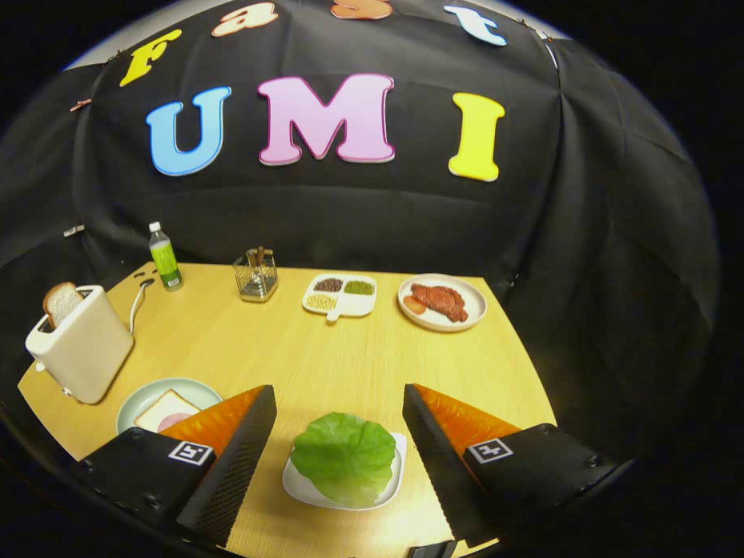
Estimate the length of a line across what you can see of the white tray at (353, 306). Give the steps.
True size ≈ 16.1 cm
Edges: (304, 294), (375, 301)
Size in pixels = √((375 - 304)² + (301 - 294)²) = 71 px
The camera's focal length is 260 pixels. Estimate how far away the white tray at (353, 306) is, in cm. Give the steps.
Depth = focal length · true size / size in pixels = 260 · 16.1 / 71 = 59.0 cm
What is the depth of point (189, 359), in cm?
42.1
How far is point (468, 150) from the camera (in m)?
0.569
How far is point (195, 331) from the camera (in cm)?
49.6
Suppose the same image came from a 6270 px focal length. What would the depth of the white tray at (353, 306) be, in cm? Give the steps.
Depth = focal length · true size / size in pixels = 6270 · 16.1 / 71 = 1421.8 cm
